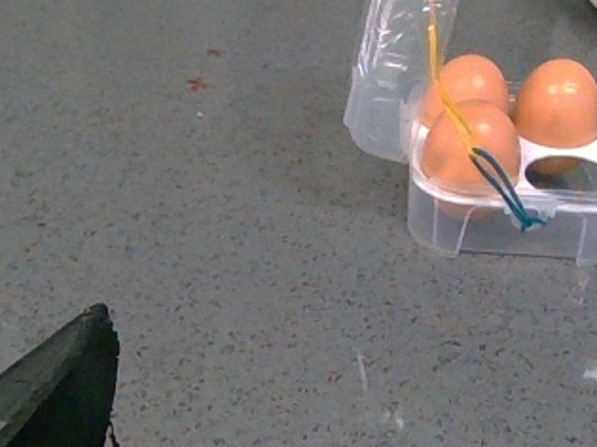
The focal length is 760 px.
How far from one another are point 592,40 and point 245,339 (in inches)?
15.03

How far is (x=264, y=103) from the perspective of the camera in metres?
0.446

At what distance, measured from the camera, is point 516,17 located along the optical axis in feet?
1.864

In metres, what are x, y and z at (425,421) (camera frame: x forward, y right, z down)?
(0.259, 0.044, 0.067)

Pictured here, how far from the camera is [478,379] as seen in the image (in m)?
0.275

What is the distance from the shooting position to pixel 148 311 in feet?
0.997

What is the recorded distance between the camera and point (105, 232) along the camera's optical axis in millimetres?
345

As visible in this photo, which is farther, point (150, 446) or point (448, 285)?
point (448, 285)

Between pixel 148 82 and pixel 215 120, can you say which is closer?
pixel 215 120

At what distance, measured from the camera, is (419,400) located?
0.267m

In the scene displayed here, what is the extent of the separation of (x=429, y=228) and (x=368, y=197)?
47 millimetres

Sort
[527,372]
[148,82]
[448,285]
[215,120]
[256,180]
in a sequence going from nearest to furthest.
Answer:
[527,372]
[448,285]
[256,180]
[215,120]
[148,82]

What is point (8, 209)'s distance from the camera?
1.180 ft

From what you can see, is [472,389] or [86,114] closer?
[472,389]

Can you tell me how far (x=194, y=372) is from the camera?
0.278 metres

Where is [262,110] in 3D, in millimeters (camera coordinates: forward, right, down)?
(440, -20, -66)

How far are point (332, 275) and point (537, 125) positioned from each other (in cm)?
11.8

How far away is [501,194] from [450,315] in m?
0.054

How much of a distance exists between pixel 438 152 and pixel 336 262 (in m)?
0.064

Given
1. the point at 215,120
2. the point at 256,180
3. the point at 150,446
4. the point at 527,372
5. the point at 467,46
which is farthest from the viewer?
the point at 467,46

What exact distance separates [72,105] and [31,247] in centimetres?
13.2

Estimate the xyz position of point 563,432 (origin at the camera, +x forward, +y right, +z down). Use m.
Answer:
(0.255, 0.090, 0.071)

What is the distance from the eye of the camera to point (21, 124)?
1.393ft
